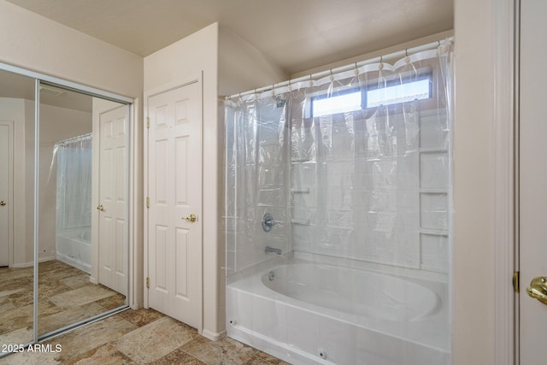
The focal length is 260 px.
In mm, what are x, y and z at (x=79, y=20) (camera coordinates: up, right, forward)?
(1237, -1489, 1995)

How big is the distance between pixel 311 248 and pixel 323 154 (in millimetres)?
715

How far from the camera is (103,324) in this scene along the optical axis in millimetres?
2256

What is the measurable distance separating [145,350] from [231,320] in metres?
0.63

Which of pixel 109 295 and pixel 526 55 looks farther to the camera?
pixel 109 295

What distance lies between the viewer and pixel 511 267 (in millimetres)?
924

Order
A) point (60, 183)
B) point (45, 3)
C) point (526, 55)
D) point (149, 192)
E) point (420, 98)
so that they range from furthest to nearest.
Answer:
point (149, 192), point (60, 183), point (45, 3), point (420, 98), point (526, 55)

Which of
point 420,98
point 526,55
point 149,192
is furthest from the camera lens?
point 149,192

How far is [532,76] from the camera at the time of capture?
2.95 feet

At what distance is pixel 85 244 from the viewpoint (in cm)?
232

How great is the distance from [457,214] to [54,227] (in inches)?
107

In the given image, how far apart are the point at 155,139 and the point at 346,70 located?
70.6 inches

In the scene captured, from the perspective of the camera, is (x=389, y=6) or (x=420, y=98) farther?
(x=389, y=6)

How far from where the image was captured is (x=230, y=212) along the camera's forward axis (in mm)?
2105

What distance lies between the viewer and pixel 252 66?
7.89 ft

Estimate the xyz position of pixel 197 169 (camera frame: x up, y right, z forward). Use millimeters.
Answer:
(106, -634, 2160)

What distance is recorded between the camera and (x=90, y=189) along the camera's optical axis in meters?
2.35

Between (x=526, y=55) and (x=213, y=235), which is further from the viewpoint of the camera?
(x=213, y=235)

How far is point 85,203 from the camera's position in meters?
2.32

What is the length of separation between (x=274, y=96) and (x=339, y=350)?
1.74 m

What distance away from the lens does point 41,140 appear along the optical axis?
6.64 feet

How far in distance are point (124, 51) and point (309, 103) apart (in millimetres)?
1881

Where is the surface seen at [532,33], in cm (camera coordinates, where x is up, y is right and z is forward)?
(51, 90, 90)
